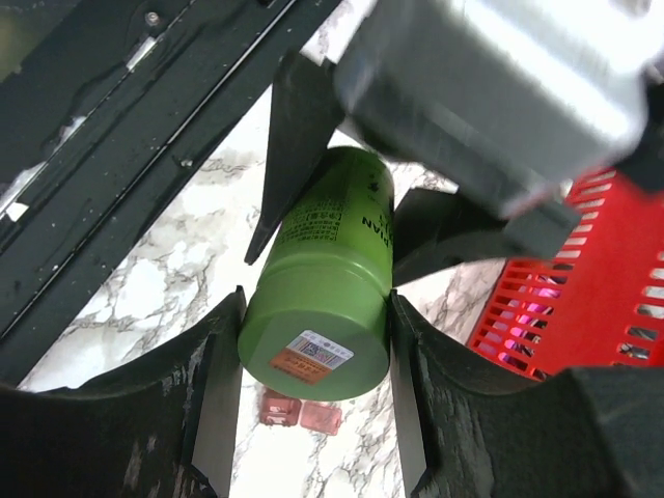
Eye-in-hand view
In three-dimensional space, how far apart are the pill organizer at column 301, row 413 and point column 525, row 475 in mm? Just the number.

384

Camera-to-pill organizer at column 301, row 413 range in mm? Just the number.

405

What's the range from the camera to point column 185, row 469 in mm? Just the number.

84

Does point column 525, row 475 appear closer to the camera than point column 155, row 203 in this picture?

yep

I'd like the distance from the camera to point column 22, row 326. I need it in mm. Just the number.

348

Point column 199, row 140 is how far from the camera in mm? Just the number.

386

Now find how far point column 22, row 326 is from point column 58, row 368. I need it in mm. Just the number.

48

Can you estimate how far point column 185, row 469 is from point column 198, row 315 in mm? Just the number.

323

